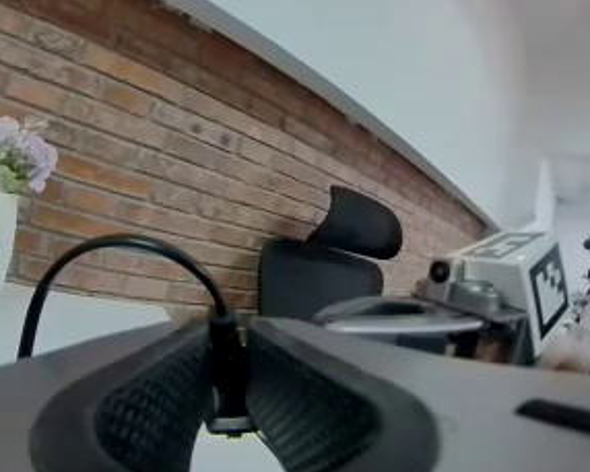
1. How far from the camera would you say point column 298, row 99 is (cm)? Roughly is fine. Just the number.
86
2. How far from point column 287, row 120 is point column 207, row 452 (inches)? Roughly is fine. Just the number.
31
